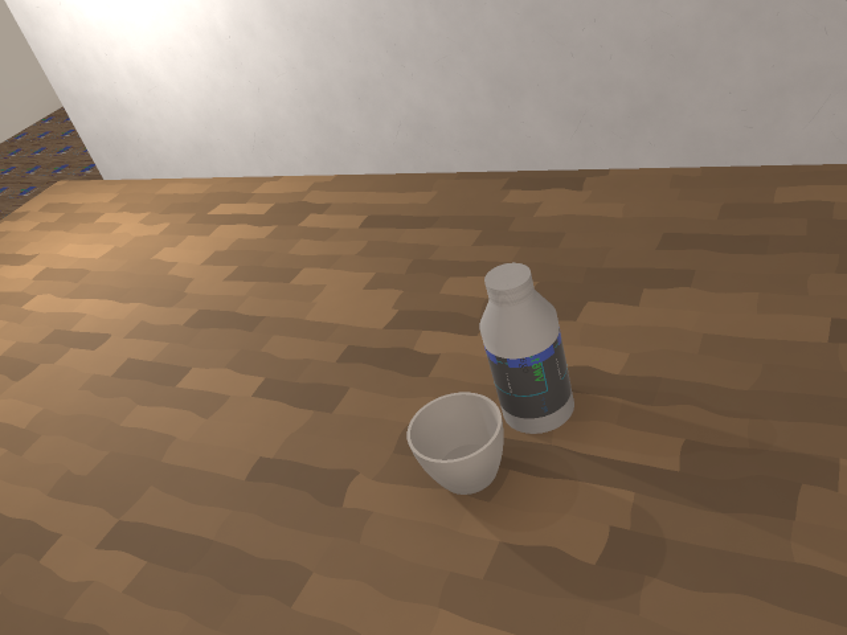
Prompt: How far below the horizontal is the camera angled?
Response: 35°

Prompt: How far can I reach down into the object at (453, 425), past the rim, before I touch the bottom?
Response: 0.039 m

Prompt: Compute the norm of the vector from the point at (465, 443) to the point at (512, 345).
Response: 0.089 m

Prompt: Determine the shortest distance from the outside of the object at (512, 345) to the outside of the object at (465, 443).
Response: 0.016 m

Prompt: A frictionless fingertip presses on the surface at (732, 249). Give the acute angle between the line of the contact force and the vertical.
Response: 0°

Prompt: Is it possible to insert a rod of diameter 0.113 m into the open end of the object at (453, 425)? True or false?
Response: false

